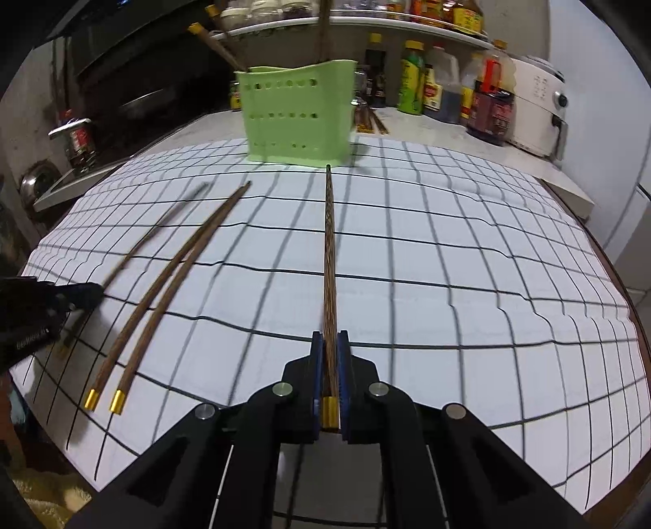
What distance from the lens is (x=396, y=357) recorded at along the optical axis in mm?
126

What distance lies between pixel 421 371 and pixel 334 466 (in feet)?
0.22

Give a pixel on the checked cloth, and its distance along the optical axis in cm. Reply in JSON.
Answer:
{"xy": [447, 285], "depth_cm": 15.8}

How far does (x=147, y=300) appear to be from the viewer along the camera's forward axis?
147mm

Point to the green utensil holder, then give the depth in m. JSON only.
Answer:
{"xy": [296, 118], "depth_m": 0.249}

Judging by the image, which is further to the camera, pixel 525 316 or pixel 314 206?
pixel 314 206

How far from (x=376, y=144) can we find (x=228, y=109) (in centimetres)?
67.4

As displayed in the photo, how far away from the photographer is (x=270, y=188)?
0.25m

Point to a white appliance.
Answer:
[536, 118]

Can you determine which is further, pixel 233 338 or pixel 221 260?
pixel 221 260

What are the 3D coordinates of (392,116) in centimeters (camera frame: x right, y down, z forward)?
(16.1, -41.4, 53.2)

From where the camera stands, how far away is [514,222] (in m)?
0.22

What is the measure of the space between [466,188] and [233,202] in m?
0.27

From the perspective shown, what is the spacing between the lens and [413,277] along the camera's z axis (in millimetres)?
163

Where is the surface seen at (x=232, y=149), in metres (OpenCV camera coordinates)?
(-0.160, -0.213, 0.355)

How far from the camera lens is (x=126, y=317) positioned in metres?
0.14

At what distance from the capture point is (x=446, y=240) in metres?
0.19

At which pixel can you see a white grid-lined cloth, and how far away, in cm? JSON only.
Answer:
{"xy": [447, 265], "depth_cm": 17.1}

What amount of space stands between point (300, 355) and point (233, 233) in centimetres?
12.2

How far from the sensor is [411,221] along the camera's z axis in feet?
0.68

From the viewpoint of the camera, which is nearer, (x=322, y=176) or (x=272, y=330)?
(x=272, y=330)
